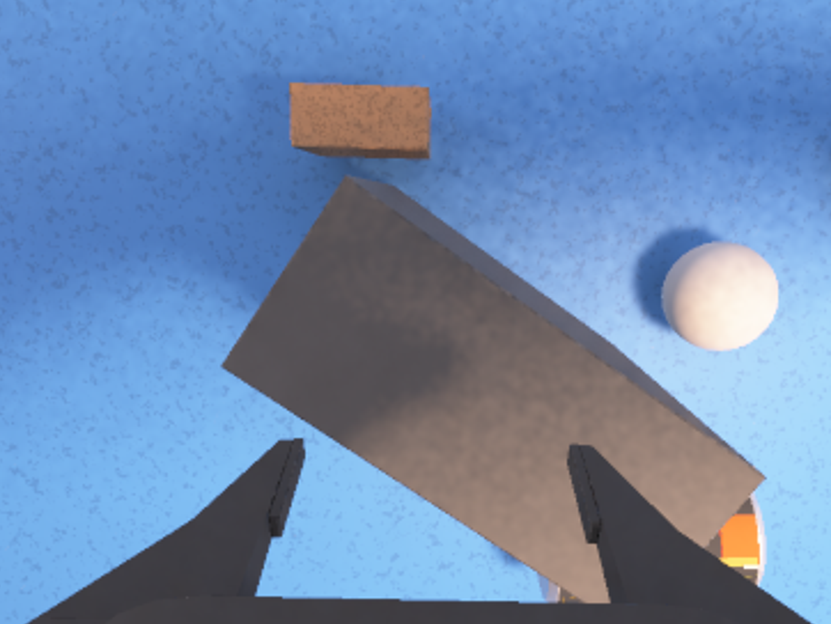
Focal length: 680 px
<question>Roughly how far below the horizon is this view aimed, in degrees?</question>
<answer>80</answer>
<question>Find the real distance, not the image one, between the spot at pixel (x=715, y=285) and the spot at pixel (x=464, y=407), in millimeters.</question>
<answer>190</answer>
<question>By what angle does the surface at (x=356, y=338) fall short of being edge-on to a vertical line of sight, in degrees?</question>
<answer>90</answer>
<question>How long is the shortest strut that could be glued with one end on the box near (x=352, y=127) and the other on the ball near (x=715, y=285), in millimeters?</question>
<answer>138</answer>
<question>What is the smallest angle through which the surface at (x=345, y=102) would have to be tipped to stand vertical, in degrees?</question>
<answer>90</answer>
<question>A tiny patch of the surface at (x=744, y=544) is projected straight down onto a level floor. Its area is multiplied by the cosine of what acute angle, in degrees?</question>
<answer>16</answer>
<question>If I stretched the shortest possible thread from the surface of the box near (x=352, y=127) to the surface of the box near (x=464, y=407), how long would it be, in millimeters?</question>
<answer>14</answer>
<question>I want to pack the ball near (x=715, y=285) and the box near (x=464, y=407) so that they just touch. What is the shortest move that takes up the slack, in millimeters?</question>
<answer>28</answer>
